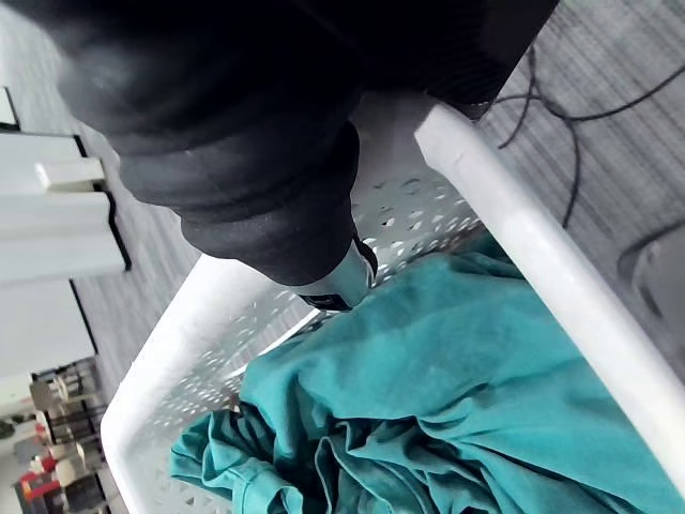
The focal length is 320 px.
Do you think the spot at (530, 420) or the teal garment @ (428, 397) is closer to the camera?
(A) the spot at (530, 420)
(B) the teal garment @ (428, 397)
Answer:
A
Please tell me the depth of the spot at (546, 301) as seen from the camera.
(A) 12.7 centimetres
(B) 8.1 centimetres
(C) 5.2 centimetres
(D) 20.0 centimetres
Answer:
B
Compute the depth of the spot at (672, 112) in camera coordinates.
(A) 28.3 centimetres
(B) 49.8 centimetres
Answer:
B
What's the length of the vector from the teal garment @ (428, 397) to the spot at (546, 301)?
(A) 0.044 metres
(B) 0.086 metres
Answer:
B
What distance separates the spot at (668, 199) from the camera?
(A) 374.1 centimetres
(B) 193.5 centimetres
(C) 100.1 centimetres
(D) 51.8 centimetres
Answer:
D
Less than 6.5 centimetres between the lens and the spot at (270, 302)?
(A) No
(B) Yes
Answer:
A
